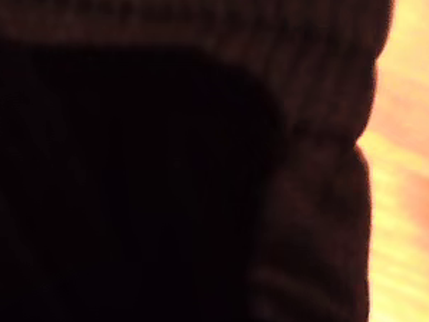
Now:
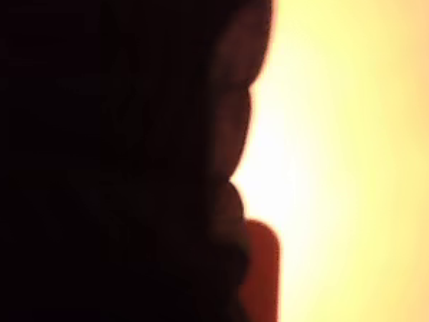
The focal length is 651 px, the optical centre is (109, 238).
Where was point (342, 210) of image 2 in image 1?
out of view
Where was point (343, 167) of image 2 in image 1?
out of view
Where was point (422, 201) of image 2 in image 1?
out of view
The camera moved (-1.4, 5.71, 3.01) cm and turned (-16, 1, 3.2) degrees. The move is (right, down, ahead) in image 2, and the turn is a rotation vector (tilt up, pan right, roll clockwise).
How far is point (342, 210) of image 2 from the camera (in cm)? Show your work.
Same point in image 1: out of view, so can't triangulate
Depth ≈ 12.8 cm
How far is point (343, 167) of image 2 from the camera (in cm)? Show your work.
Same point in image 1: out of view, so can't triangulate
Depth ≈ 12.6 cm
